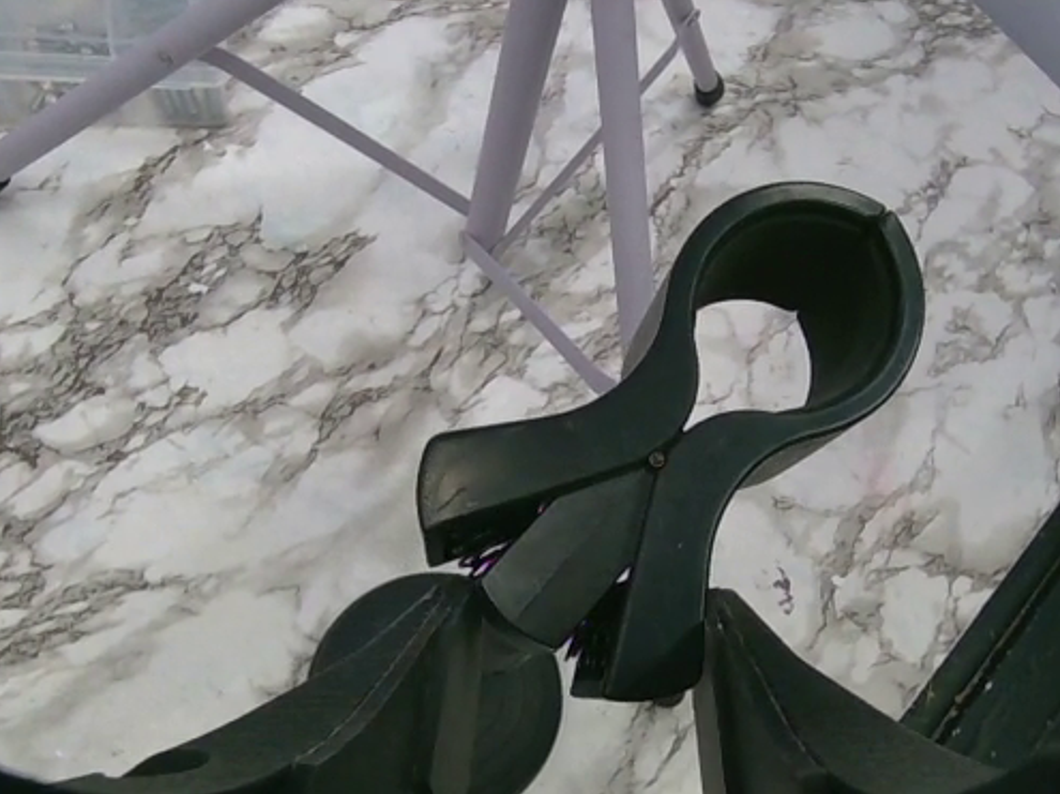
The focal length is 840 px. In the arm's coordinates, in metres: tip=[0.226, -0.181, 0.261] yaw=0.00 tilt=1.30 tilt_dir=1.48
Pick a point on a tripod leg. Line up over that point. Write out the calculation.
Tripod leg: pixel (701, 56)
Going straight down, the gripper lands at: (588, 606)
Error right in the image ~ 0.104 m
Error up in the image ~ 0.381 m
Image right, in the arm's axes = (cos(yaw), sin(yaw)) = (cos(0.00), sin(0.00)) = (1.000, 0.000)
Image up, in the arm's axes = (-sin(yaw), cos(yaw)) = (0.000, 1.000)
Move = error right * image right + error up * image up = 0.104 * (1.000, 0.000) + 0.381 * (0.000, 1.000) = (0.104, 0.381) m
Target = tip + move = (0.226, -0.181) + (0.104, 0.381) = (0.330, 0.200) m
Distance to move = sqrt(0.104**2 + 0.381**2) = 0.395 m
Already lined up (within 0.02 m)? 0.395 >= 0.02, so no
